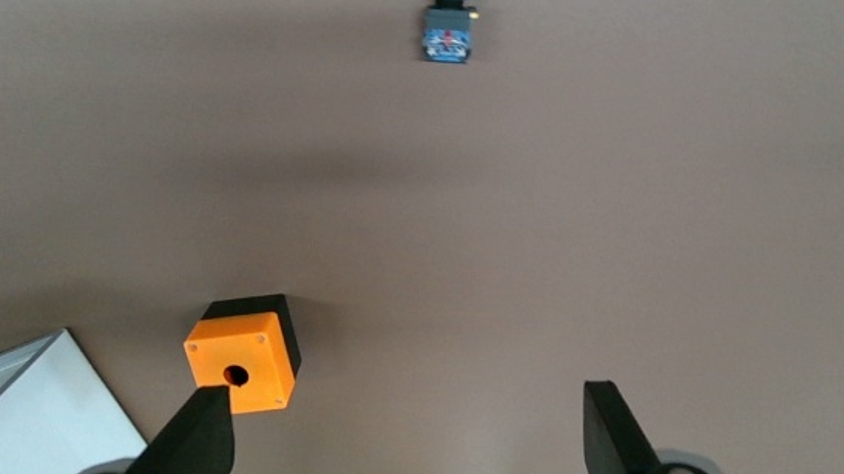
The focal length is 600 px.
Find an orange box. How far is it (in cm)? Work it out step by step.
Position in the image: (239, 351)
Endpoints: (189, 362), (298, 350)
Span in pixels = √((298 − 189)² + (362 − 350)²) = 110 px
Physical span ≈ 9.3 cm
Distance = focal length × physical span ÷ span in pixels = 600 × 9.3 ÷ 110 = 50.7 cm
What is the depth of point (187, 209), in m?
0.522
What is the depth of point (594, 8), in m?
0.465
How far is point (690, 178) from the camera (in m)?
0.513
